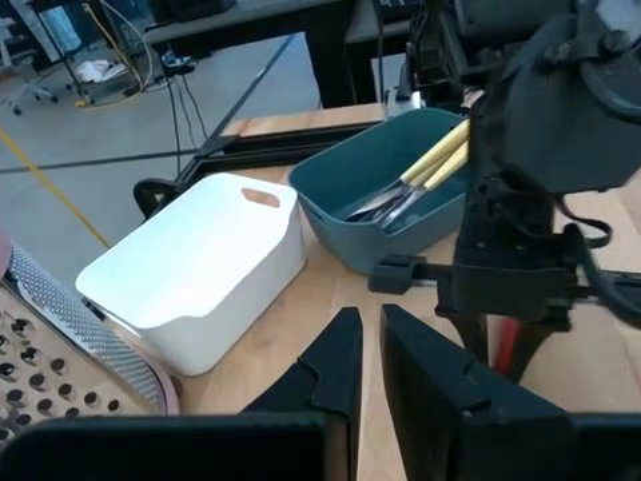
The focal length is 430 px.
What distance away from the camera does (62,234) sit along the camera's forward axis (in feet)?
7.77

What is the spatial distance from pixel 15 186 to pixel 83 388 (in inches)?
135.06

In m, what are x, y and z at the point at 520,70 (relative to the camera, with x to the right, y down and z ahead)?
(0.087, -0.074, 0.187)

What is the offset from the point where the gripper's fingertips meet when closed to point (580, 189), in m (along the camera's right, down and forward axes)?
(0.102, -0.043, 0.077)

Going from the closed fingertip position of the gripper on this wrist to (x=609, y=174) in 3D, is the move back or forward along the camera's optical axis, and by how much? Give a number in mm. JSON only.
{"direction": "forward", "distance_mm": 74}

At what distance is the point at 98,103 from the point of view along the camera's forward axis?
4.07 meters

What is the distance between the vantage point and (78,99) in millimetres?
4165

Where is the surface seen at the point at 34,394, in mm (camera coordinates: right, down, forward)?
(-165, 89, 246)

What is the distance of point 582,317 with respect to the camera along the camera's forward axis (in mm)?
341

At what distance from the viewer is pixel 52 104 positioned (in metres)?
4.36

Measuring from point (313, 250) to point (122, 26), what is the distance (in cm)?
414.6

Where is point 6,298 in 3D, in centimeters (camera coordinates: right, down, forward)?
(-16.5, 3.0, 22.5)

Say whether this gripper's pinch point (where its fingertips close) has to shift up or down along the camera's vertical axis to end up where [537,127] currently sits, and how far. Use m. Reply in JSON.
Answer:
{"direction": "up", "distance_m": 0.069}

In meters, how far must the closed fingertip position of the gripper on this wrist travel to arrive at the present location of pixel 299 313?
0.31

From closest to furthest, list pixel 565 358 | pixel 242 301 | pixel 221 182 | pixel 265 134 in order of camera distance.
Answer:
pixel 565 358 < pixel 242 301 < pixel 221 182 < pixel 265 134

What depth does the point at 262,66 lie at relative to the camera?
3.84 metres

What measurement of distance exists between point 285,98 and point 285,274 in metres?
2.94

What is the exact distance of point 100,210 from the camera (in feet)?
8.13

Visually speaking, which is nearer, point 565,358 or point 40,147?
point 565,358

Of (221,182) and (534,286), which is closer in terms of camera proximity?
(534,286)

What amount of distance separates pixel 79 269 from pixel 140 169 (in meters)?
0.92

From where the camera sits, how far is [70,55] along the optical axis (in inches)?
167.48

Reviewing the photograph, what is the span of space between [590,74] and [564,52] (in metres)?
0.01

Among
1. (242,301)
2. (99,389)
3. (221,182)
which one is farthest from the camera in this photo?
(221,182)

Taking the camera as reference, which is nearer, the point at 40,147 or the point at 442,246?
the point at 442,246

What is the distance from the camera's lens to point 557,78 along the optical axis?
18.2 centimetres

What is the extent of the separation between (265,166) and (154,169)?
2.31 meters
